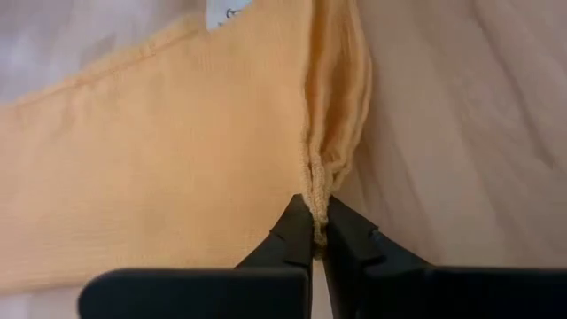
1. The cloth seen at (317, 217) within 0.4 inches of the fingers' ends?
no
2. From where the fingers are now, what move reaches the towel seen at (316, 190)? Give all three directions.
right: 0.1 inches / up: 0.3 inches / forward: 0.1 inches
